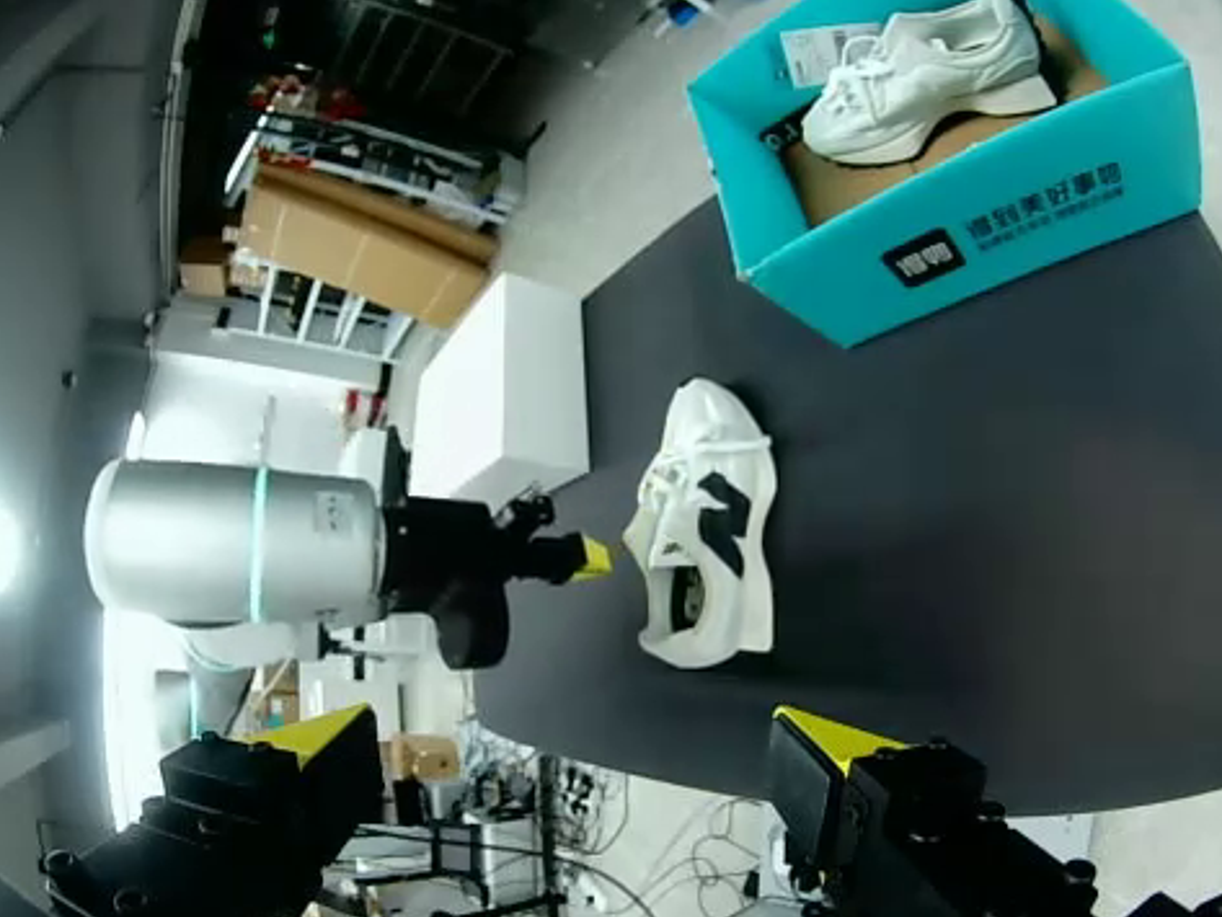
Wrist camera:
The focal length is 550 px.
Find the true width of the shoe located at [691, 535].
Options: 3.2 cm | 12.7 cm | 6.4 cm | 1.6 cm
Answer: 12.7 cm
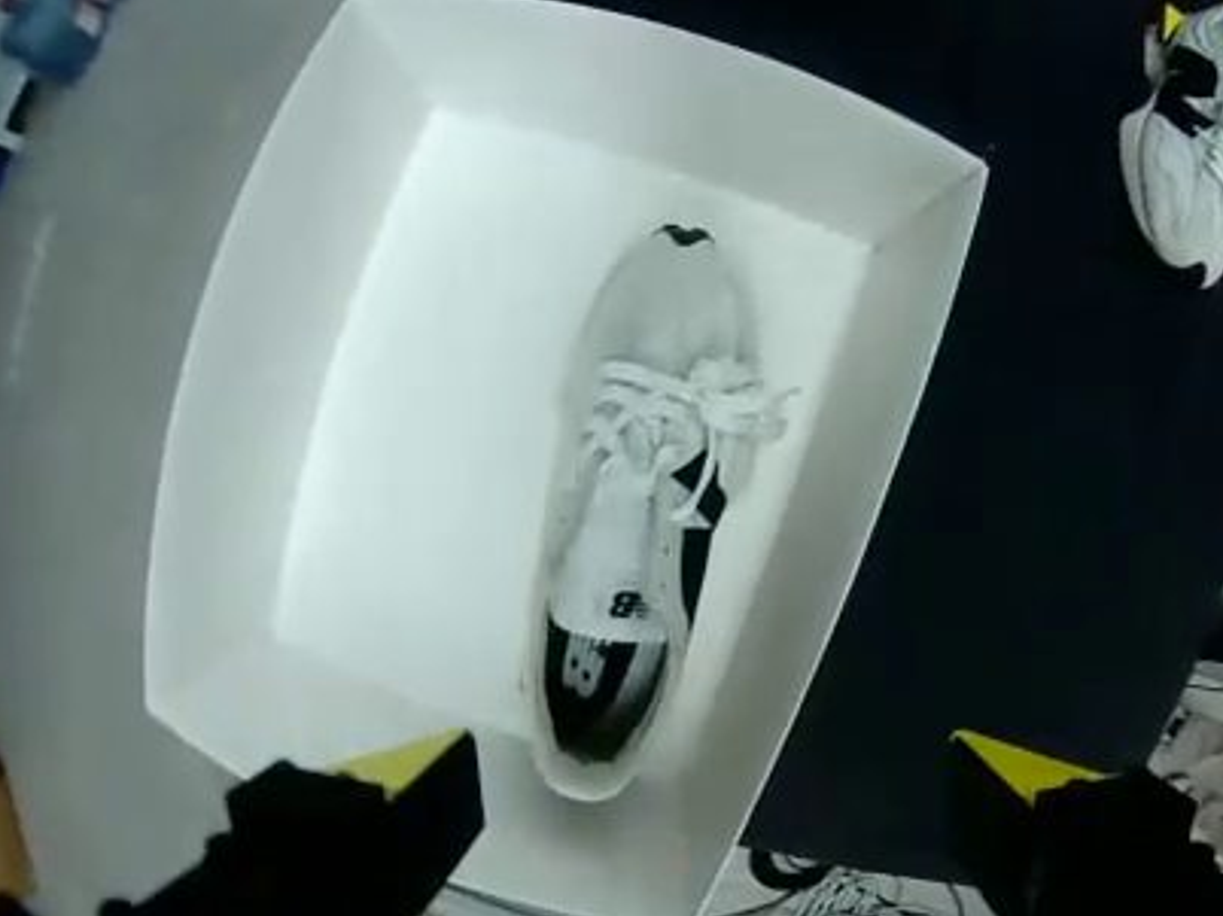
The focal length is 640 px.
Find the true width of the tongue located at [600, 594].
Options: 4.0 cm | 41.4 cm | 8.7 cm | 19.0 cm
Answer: 4.0 cm
